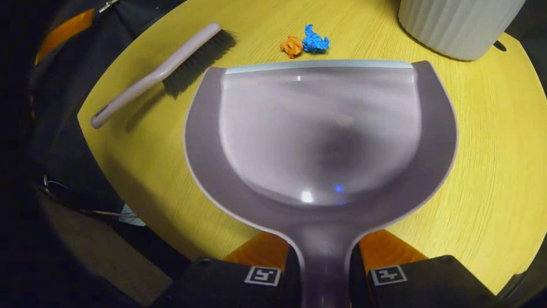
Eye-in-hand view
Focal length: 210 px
1. Do you have the bin in sight?
yes
2. How far back from the lens is pixel (451, 182), in m?
0.154
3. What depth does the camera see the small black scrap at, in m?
not in the image
4. Give the pixel coordinates of the blue scrap.
(315, 40)
5. Where in the image do you see an orange scrap, and how far from the camera (in m)?
(291, 46), 0.245m
6. What's the length of the vector from pixel (262, 52) to pixel (353, 56), in m?
0.141
